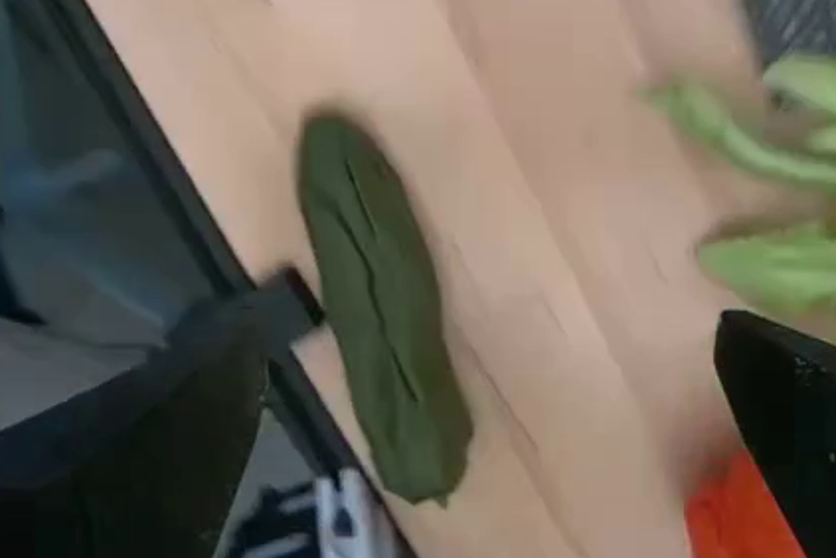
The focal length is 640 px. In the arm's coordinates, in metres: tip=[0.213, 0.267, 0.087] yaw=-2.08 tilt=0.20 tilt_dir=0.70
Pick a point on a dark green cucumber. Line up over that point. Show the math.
Dark green cucumber: at (384, 329)
Spot straight below the gripper: (536, 193)
Offset right in the picture ≈ -0.044 m
Offset up in the picture ≈ -0.040 m
Picture right, in the arm's axes = (cos(yaw), sin(yaw)) = (cos(-2.08), sin(-2.08)) = (-0.487, -0.873)
Picture up, in the arm's axes = (-sin(yaw), cos(yaw)) = (0.873, -0.487)
Move = offset right × picture right + offset up × picture up = -0.044 × (-0.487, -0.873) + (-0.040) × (0.873, -0.487) = (-0.013, 0.058) m
Goal = tip + move = (0.213, 0.267) + (-0.013, 0.058) = (0.200, 0.325) m
Length of the move = √((-0.013)² + 0.058²) = 0.059 m
Already lined up (within 0.02 m)? 0.059 ≥ 0.02, so no
